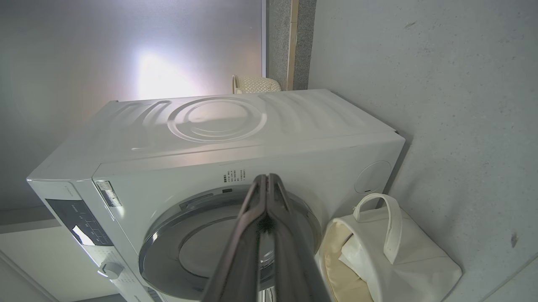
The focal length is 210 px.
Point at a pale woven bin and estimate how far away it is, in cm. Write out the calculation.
Pixel: (245, 84)
Edge pixels: (232, 84), (278, 84)
Apparent span = 278 - 232 = 46 px
Actual span ≈ 21.3 cm
Distance = focal length · actual span / apparent span = 210 · 21.3 / 46 = 97.2 cm
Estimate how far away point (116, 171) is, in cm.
36.9
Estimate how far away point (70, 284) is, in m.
1.512
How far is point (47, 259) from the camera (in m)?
1.352
